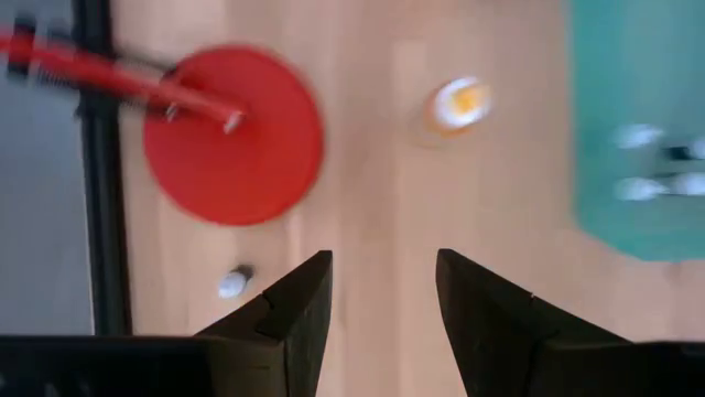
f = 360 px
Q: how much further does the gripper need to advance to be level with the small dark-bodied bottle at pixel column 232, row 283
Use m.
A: 0.159 meters
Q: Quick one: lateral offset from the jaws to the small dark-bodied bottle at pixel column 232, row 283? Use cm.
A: 11.3 centimeters left
